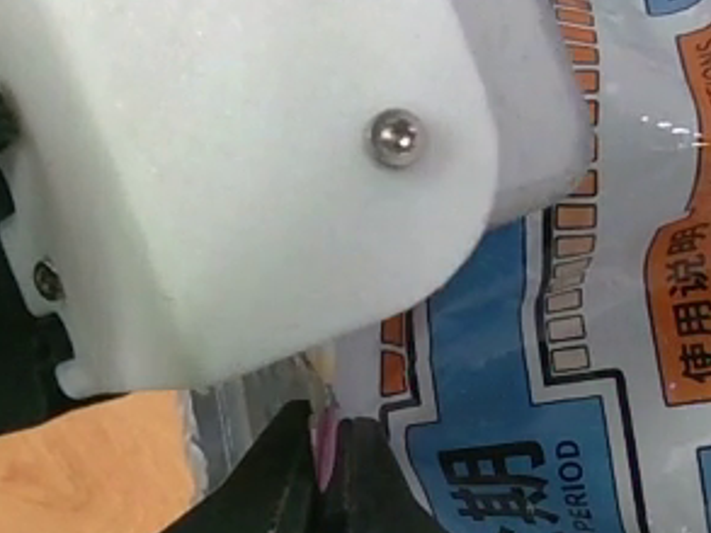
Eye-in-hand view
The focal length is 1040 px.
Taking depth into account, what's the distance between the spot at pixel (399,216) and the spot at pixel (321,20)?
1.9 cm
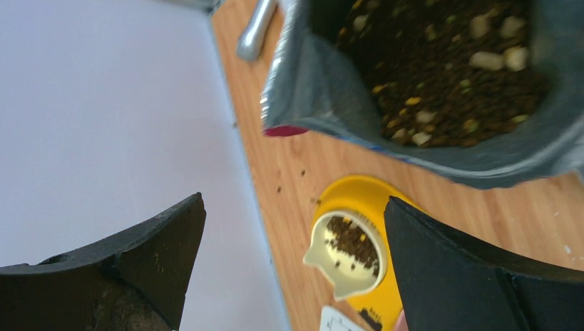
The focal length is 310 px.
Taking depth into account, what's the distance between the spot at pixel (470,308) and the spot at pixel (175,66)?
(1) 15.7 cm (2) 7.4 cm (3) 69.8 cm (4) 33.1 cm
(3)
